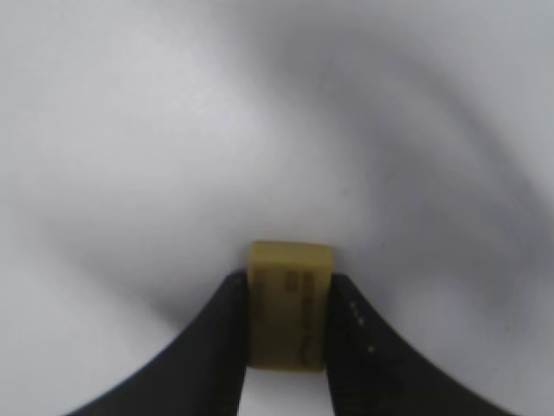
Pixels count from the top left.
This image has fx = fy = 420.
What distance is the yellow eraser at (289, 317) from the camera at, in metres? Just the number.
0.11
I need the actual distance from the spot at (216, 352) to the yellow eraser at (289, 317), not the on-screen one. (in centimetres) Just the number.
3
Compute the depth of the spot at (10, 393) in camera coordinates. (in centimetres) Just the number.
14
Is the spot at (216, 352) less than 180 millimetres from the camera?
yes
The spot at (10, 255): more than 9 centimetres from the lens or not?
yes
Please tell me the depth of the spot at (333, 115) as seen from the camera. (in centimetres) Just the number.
11
